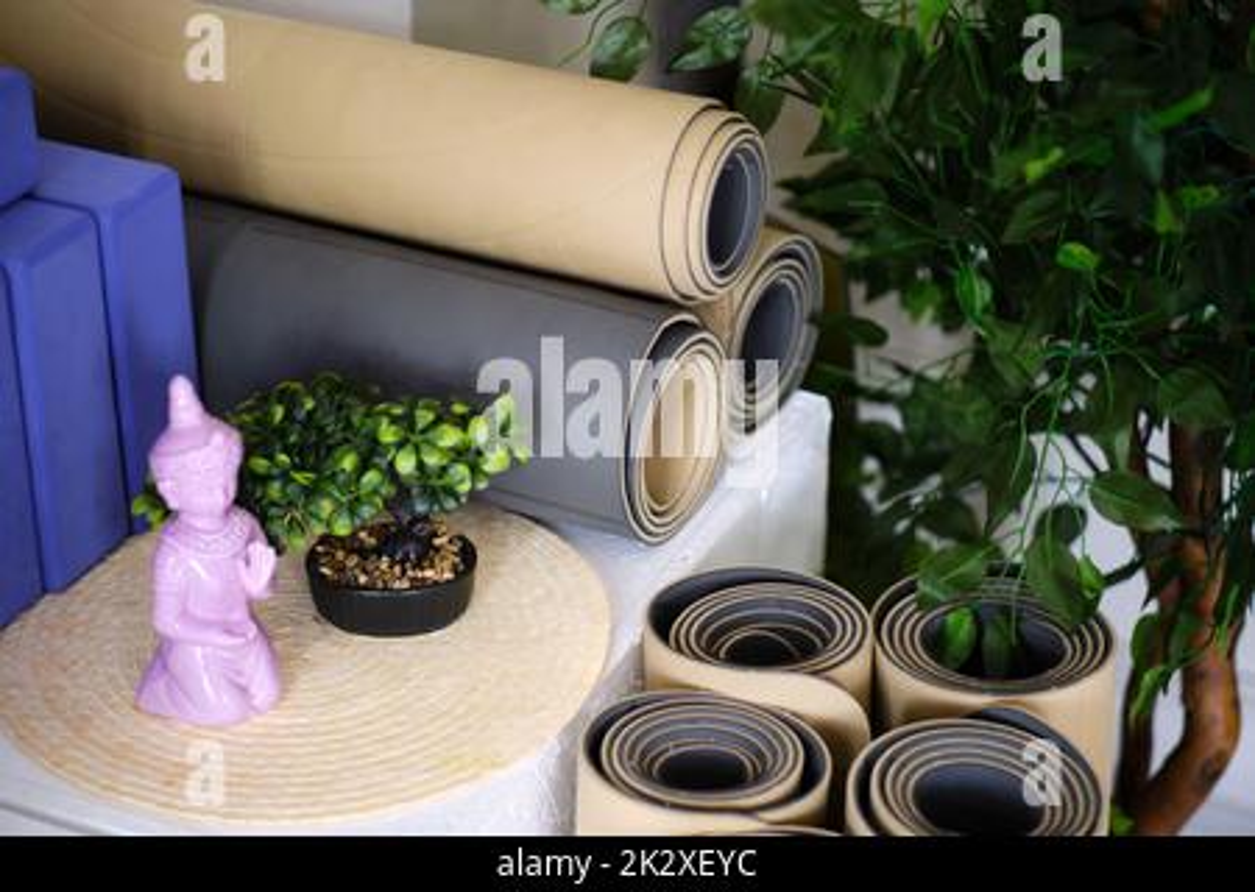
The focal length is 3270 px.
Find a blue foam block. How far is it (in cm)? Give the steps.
Position in the image: (132, 282)
Edge pixels: (110, 157), (140, 489)
Apparent size = √((140 - 110)² + (489 - 157)²) = 333 px
True size ≈ 18.5 cm
Distance = focal length × true size / apparent size = 3270 × 18.5 / 333 = 181.7 cm
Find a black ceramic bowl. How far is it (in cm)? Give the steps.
Position in the image: (394, 603)
Edge pixels: (316, 606), (469, 597)
Apparent size = √((469 - 316)² + (606 - 597)²) = 153 px
True size ≈ 8.4 cm
Distance = focal length × true size / apparent size = 3270 × 8.4 / 153 = 179.5 cm
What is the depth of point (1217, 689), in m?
2.06
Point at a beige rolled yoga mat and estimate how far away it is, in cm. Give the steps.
Position in the image: (974, 781)
Edge pixels: (849, 781), (1100, 784)
Apparent size = √((1100 - 849)² + (784 - 781)²) = 251 px
True size ≈ 12.9 cm
Distance = focal length × true size / apparent size = 3270 × 12.9 / 251 = 168.1 cm
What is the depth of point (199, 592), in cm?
169.2
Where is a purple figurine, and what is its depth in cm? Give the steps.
Position in the image: (207, 578)
Edge pixels: (185, 380), (216, 723)
Apparent size = √((216 - 185)² + (723 - 380)²) = 344 px
True size ≈ 17.8 cm
Distance = focal length × true size / apparent size = 3270 × 17.8 / 344 = 169.2 cm
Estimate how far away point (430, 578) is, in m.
1.80
